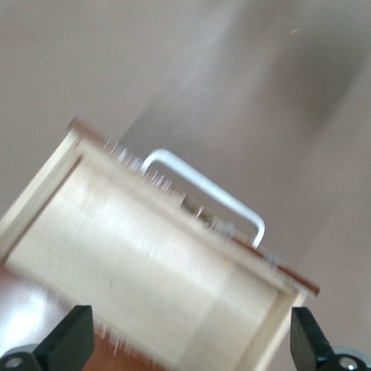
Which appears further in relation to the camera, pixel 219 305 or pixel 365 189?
pixel 365 189

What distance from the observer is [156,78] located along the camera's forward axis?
558 millimetres

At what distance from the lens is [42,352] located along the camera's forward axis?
0.117 metres

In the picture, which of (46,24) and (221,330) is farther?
(46,24)

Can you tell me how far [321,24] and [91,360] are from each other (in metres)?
0.624

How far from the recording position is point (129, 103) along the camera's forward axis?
55.1cm

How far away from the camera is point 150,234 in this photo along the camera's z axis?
1.336 feet

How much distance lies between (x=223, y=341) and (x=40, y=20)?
1.791ft

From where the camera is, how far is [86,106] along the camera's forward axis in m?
0.546

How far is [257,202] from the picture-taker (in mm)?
552

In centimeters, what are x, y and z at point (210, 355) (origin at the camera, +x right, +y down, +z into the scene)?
(3.1, 20.7, 40.1)

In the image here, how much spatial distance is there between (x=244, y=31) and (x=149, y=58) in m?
0.171

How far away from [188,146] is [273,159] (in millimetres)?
143

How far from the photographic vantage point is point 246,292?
411 mm

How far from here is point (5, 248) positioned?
1.274 ft

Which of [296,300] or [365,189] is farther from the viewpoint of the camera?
[365,189]

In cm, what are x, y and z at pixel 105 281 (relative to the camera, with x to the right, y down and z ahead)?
(-9.3, 11.3, 39.8)
